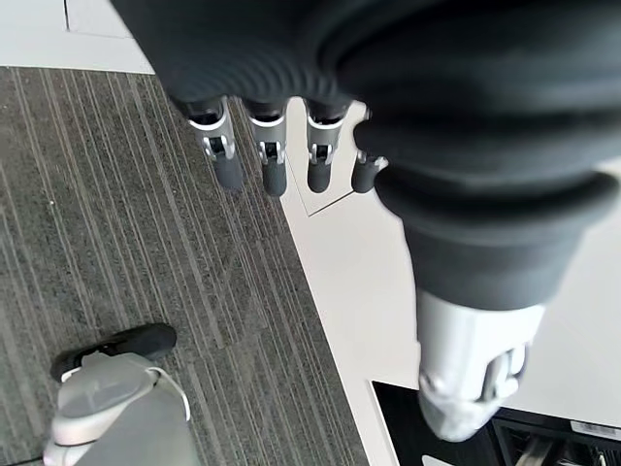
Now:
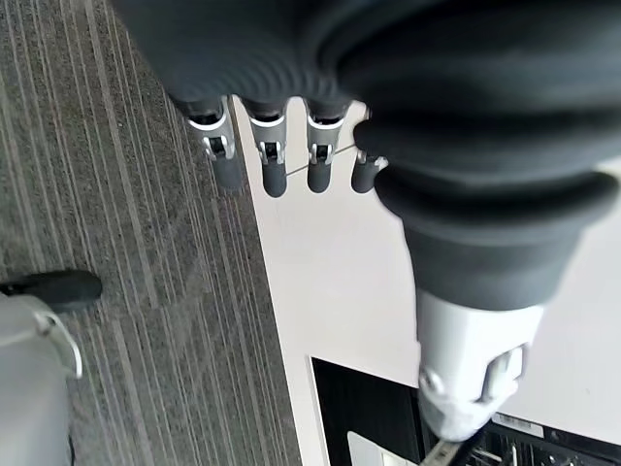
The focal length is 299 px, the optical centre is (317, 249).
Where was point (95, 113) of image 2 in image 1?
[154, 185]
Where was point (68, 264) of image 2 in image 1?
[147, 319]
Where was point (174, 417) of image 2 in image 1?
[250, 453]
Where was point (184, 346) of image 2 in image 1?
[251, 381]
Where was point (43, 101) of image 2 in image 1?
[112, 184]
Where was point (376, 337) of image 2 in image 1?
hidden
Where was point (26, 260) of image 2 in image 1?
[114, 321]
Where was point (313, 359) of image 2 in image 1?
[374, 383]
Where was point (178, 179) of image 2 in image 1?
[226, 228]
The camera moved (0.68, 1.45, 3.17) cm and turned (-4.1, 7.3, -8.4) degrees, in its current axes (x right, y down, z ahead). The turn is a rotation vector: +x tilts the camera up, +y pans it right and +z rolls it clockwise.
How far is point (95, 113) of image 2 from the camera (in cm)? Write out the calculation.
Same point in image 1: (154, 185)
Lens distortion: small
Corrected for the turn = (154, 185) rotated by (4.1, -7.3, 8.4) degrees = (111, 127)
Parallax in x = 111 - 95 = 16 px
Pixels from centre = 111 - 317 = -206 px
Depth = (focal length * move right - pixels from centre * move ahead) / parallax = (299 * 0.68 - (-206) * 3.17) / 16 = (203.32 - (-653.02)) / 16 = 856.34 / 16 = 53.5 cm
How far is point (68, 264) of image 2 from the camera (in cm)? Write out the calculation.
Same point in image 1: (147, 319)
Lens distortion: small
Corrected for the turn = (147, 319) rotated by (4.1, -7.3, 8.4) degrees = (87, 272)
Parallax in x = 87 - 68 = 19 px
Pixels from centre = 87 - 317 = -230 px
Depth = (focal length * move right - pixels from centre * move ahead) / parallax = (299 * 0.68 - (-230) * 3.17) / 19 = (203.32 - (-729.1)) / 19 = 932.42 / 19 = 49.1 cm
